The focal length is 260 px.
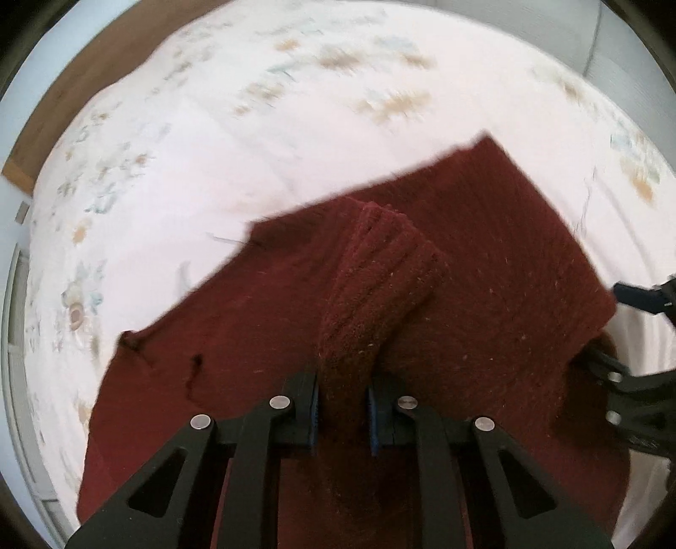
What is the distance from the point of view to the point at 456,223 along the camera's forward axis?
124 millimetres

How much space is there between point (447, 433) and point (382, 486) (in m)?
0.058

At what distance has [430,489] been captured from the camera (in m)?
0.041

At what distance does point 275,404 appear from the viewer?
7.2 centimetres

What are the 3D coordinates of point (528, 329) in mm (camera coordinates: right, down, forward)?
(94, 22, 103)

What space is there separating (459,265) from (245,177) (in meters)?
0.166

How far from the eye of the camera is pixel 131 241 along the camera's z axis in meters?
0.195

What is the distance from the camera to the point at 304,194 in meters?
0.164

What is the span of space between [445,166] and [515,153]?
2.98 inches

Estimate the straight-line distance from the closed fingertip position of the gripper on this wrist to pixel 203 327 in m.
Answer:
0.083

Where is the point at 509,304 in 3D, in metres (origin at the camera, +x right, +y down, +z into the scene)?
(0.084, 0.010, 0.109)

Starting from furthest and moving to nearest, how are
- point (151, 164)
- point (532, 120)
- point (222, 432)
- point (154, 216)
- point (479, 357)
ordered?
point (151, 164) > point (154, 216) > point (532, 120) > point (479, 357) > point (222, 432)

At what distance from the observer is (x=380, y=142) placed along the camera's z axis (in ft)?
0.544

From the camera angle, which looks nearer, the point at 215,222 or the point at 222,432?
the point at 222,432

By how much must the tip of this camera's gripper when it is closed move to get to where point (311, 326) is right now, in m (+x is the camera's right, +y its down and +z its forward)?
(-0.014, -0.015, -0.008)

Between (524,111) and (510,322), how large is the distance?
0.207 m

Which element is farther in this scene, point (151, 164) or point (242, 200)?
point (151, 164)

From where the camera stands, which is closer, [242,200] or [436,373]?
[436,373]

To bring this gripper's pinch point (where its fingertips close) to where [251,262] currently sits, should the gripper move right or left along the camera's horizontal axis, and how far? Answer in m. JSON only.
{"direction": "left", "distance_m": 0.051}

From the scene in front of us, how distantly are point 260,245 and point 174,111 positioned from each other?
37.3 cm

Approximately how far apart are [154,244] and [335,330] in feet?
0.617

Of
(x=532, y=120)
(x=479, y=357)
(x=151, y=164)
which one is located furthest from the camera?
(x=151, y=164)

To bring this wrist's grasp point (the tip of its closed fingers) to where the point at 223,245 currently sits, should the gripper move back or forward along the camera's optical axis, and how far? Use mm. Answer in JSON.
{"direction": "forward", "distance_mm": 34}

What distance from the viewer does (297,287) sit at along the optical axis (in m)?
0.131

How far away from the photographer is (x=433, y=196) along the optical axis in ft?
0.431

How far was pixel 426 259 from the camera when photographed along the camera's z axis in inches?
4.43

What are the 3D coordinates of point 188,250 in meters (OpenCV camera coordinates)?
(-0.115, -0.026, 0.171)
